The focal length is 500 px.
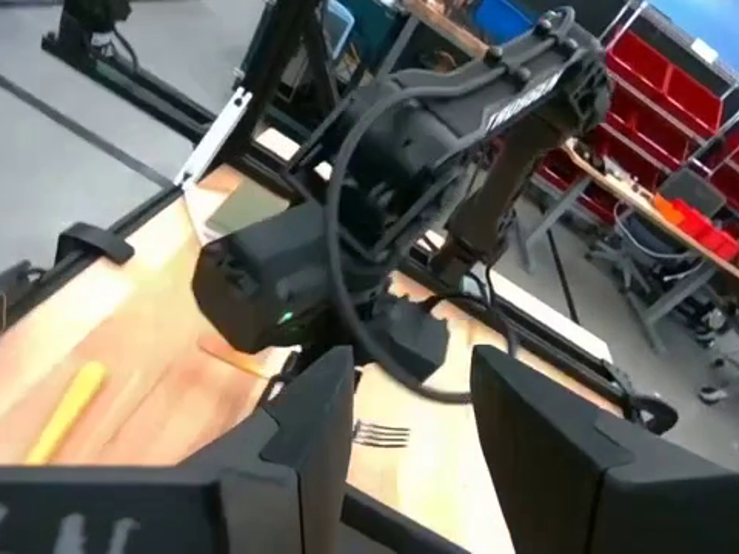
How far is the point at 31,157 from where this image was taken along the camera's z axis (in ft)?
5.78

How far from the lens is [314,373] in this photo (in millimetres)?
90

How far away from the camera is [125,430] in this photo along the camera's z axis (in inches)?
14.01

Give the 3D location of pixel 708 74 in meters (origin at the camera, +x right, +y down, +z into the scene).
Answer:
(2.598, -1.551, 3.804)

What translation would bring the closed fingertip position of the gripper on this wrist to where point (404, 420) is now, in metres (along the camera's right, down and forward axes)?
(0.026, 0.129, 0.403)

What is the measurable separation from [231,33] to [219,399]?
159.27 inches

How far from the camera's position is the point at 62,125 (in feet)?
6.50

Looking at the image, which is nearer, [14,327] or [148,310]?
[14,327]

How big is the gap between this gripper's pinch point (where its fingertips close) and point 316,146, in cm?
19.3

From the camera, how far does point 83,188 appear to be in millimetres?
1792

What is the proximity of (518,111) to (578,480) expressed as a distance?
28.8 cm

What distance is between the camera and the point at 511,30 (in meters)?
2.60

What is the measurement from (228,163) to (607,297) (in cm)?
354.8

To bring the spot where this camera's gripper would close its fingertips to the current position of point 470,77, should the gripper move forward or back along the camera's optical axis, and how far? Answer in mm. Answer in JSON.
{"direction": "forward", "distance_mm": 184}

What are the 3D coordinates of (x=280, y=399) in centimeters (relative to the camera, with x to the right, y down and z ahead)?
(-1.4, 1.9, 7.8)

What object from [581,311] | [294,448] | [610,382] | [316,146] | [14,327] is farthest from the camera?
[581,311]

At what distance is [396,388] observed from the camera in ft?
1.77

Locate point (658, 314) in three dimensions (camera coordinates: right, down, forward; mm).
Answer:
(2092, 273, 3611)

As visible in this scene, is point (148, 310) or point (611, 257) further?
point (611, 257)

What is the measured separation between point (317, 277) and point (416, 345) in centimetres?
10.6

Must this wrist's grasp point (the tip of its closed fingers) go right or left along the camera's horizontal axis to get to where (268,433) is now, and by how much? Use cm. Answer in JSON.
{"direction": "left", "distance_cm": 2.2}

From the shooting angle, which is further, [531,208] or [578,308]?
[531,208]

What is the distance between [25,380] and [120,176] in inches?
72.08

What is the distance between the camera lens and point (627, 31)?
12.206 feet

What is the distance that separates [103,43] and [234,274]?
0.60 m

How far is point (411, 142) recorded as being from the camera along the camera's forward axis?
0.25 m

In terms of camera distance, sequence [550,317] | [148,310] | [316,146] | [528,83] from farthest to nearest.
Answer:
[550,317] → [148,310] → [528,83] → [316,146]
